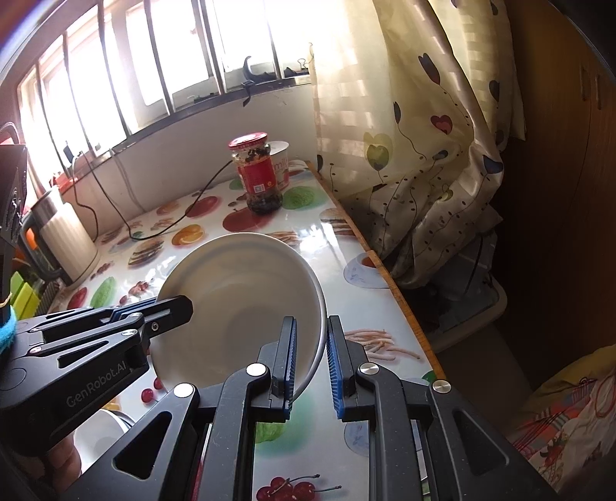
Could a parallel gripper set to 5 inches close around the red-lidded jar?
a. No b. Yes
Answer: b.
